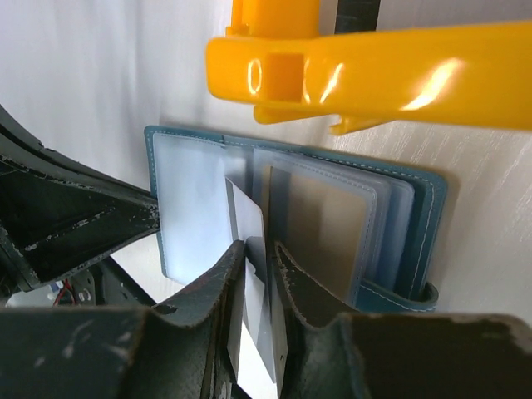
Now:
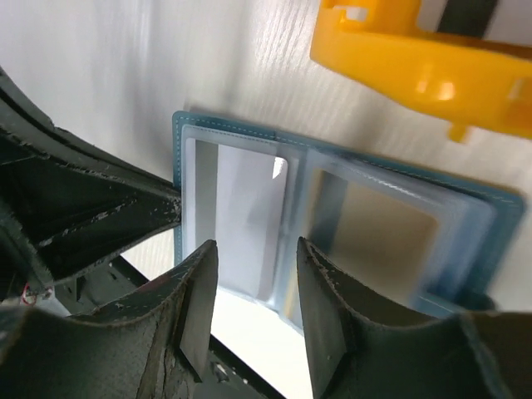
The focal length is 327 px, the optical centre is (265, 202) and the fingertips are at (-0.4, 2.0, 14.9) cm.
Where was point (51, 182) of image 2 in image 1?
[36, 197]
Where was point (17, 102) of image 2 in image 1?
[5, 126]
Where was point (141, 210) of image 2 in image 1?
[121, 218]
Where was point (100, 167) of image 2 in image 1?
[78, 179]
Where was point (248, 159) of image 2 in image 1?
[209, 164]
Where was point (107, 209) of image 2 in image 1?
[88, 217]
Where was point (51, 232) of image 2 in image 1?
[36, 238]
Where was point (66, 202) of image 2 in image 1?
[51, 214]
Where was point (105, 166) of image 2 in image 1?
[84, 178]
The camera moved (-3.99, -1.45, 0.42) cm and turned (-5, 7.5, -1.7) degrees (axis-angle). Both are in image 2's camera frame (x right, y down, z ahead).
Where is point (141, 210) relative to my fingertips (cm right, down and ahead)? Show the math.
Same point in image 1: (121, 218)
Lens distortion: small
Corrected for the turn = (121, 218) rotated by (5, -7.5, 1.7) degrees = (66, 184)
Shift in x = 66 - 141 = -75 px
Pixels from centre = 66 - 265 = -199 px
Depth = (focal length * move right - pixels from centre * move ahead) / shift = (327 * (-3.99) - (-199) * 0.42) / (-75) = (-1304.73 - (-83.58)) / (-75) = -1221.15 / (-75) = 16.3 cm
Right of the camera = (x - centre x) * depth / focal length = (141 - 265) * 16.3 / 327 = -6.2 cm
Down from the camera = (y - centre y) * depth / focal length = (210 - 202) * 16.3 / 327 = 0.4 cm
From the fingertips = (right, down, depth) - fingertips = (-6.2, 0.4, 16.3) - (-0.4, 2.0, 14.9) = (-5.8, -1.6, 1.4) cm
Is that point where the fingertips would close? no
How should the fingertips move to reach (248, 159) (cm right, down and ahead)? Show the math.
Same point in image 1: (209, 164)
Lens distortion: small
Corrected for the turn = (209, 164) rotated by (5, -7.5, 1.7) degrees = (164, 131)
Shift in x = 164 - 248 = -84 px
Pixels from centre = 164 - 265 = -101 px
Depth = (focal length * move right - pixels from centre * move ahead) / shift = (327 * (-3.99) - (-101) * 0.42) / (-84) = (-1304.73 - (-42.42)) / (-84) = -1262.31 / (-84) = 15.0 cm
Right of the camera = (x - centre x) * depth / focal length = (248 - 265) * 15.0 / 327 = -0.8 cm
Down from the camera = (y - centre y) * depth / focal length = (159 - 202) * 15.0 / 327 = -2.0 cm
From the fingertips = (right, down, depth) - fingertips = (-0.8, -2.0, 15.0) - (-0.4, 2.0, 14.9) = (-0.4, -4.0, 0.1) cm
Is that point where the fingertips would close? no
